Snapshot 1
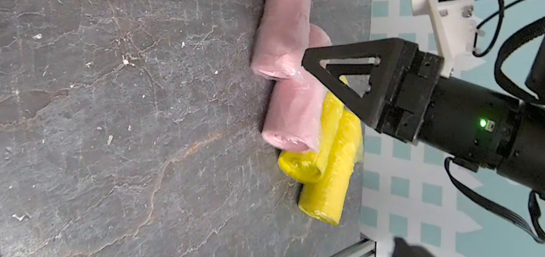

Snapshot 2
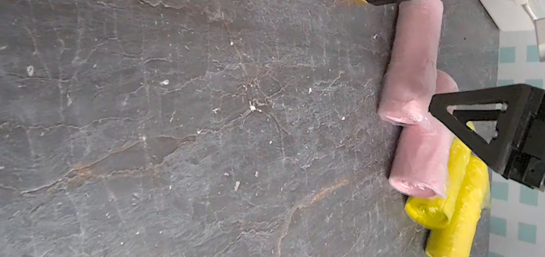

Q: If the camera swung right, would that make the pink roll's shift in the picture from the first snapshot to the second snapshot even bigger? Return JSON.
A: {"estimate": "no"}
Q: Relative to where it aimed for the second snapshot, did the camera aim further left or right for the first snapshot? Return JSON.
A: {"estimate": "right"}
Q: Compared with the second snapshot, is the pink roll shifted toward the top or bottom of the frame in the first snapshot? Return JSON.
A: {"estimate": "top"}
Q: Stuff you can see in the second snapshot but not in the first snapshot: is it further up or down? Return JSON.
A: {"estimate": "up"}
